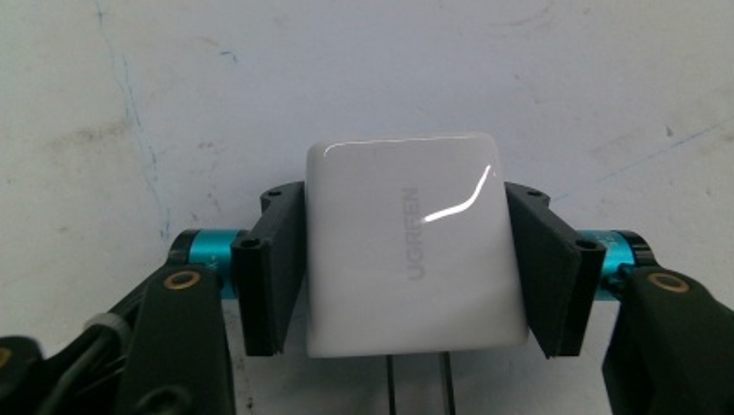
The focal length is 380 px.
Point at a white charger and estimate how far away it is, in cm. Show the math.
Pixel: (416, 293)
Opposite edges: (406, 139), (418, 351)
Apparent span = √((418 - 406)² + (351 - 139)²) = 212 px
Real span ≈ 4.6 cm
Depth = focal length × real span / apparent span = 380 × 4.6 / 212 = 8.2 cm
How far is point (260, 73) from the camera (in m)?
0.128
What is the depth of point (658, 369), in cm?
5.5
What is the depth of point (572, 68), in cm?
12.8
